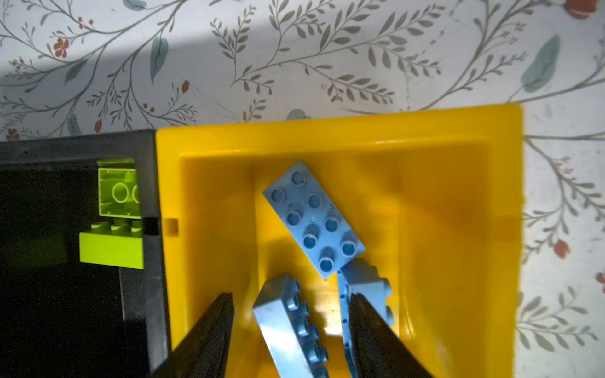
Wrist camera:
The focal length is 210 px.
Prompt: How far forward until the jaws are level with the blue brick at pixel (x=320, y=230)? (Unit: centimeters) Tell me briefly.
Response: 4.0 cm ahead.

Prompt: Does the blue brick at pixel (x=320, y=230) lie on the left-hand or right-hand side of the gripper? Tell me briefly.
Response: For the blue brick at pixel (x=320, y=230), it's right.

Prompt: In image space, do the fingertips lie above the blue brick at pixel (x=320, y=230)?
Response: No.

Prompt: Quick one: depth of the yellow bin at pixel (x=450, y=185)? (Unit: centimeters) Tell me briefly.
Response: Roughly 8.0 cm.

